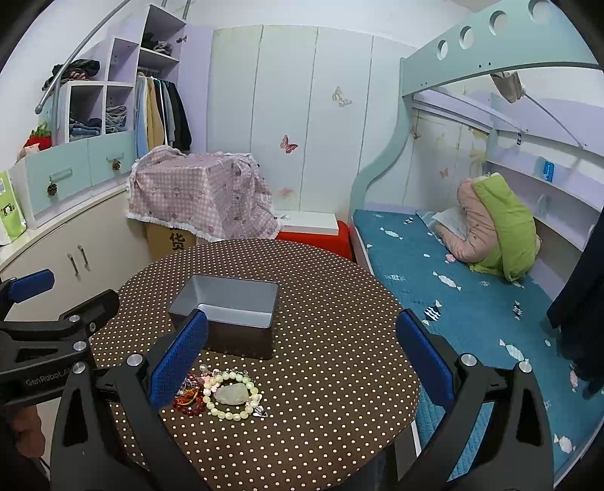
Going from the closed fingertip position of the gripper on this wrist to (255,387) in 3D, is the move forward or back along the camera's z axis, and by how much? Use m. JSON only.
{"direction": "forward", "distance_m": 0.109}

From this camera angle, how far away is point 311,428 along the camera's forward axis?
20.6cm

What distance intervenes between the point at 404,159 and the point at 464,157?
1.837 ft

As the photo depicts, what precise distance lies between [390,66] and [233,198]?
1.45 meters

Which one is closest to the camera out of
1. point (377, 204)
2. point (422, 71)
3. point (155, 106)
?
point (422, 71)

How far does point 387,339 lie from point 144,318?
1.349 ft

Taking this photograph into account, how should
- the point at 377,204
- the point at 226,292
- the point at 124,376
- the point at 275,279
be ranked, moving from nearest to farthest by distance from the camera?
1. the point at 124,376
2. the point at 226,292
3. the point at 275,279
4. the point at 377,204

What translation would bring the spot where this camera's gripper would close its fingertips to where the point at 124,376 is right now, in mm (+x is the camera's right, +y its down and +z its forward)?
(-59, 6, -78)

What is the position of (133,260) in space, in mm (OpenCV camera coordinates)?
(-914, 76, 1027)

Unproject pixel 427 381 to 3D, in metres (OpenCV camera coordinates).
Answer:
(0.049, 0.053, 0.070)

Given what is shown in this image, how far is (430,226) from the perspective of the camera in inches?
58.71

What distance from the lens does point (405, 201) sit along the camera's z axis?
166.8 centimetres

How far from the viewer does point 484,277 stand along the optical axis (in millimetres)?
982

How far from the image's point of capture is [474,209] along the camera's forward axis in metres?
1.05

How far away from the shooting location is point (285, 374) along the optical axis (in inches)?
10.79

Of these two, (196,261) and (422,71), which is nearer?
(196,261)

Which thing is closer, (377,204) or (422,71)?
(422,71)

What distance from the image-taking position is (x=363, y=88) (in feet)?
4.33

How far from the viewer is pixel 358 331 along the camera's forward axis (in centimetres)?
35.1

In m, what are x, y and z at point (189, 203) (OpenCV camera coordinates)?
(-0.534, -0.205, 1.010)

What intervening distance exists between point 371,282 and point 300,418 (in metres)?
0.32

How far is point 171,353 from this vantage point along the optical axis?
0.07 metres

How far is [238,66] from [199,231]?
4.056ft

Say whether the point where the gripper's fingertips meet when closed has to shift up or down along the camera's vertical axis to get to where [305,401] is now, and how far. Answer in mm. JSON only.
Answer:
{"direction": "down", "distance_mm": 153}

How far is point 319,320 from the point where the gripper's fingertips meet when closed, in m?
0.26

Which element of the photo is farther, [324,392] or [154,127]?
[154,127]

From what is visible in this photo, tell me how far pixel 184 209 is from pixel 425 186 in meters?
1.66
